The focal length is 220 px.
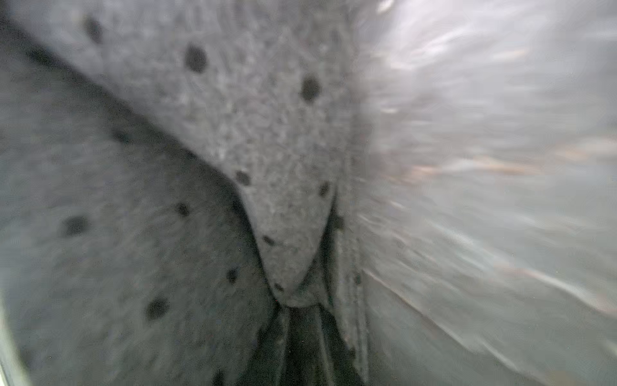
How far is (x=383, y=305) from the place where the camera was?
7.5 centimetres

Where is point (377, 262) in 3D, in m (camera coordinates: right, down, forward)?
(0.026, 0.023, 0.075)

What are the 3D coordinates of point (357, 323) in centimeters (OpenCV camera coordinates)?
(2.1, 4.6, 8.2)

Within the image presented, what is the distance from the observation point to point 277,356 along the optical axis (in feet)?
0.212

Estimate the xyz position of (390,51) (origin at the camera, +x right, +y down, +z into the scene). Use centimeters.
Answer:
(2.5, -3.8, 6.2)

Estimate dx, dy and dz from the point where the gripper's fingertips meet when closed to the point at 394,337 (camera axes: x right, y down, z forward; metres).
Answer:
(0.031, -0.005, -0.022)

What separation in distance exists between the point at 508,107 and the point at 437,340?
59 mm

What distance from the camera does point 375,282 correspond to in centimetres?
7.7

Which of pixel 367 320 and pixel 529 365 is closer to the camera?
pixel 529 365

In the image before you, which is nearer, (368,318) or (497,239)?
(497,239)

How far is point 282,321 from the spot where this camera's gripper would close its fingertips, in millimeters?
20

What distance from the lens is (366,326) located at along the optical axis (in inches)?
3.24

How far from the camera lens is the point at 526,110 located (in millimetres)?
43

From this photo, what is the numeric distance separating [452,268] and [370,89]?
54 millimetres

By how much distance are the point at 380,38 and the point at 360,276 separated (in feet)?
0.244

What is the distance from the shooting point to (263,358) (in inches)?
2.53

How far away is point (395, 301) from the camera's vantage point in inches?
2.82

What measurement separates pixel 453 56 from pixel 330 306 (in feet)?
0.271

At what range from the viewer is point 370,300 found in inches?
3.15

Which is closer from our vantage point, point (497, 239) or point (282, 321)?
point (497, 239)

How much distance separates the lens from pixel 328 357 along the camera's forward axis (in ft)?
0.208

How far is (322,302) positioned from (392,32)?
0.089m

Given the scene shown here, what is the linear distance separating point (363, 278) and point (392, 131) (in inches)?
1.97
